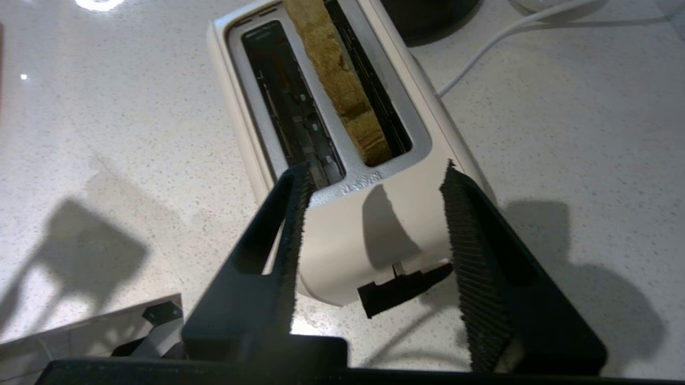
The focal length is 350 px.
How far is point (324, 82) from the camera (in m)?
0.17
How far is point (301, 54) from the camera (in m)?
0.21
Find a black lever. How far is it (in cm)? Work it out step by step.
Pixel: (398, 291)
Endpoints: (396, 264), (412, 297)
Span in the image = √((412 - 396)² + (297 - 264)²) = 37 px
Physical span ≈ 1.9 cm
Distance = focal length × physical span / span in the image = 350 × 1.9 / 37 = 18.0 cm
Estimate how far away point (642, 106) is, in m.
0.36
